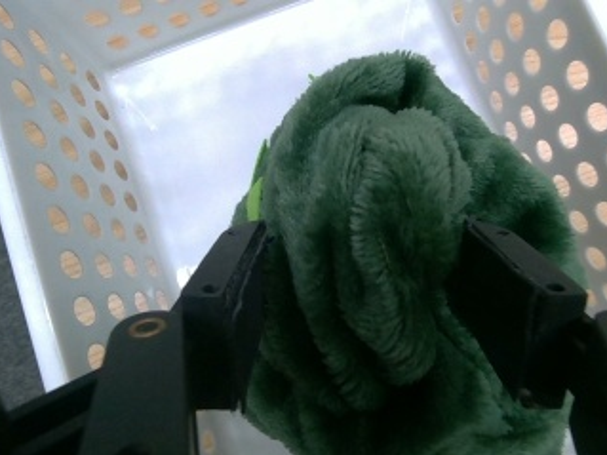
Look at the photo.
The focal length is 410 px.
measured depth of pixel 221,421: 170 mm
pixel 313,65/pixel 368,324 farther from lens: pixel 313,65
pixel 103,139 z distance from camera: 169 mm
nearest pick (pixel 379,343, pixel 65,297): pixel 379,343
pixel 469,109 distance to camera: 119 mm
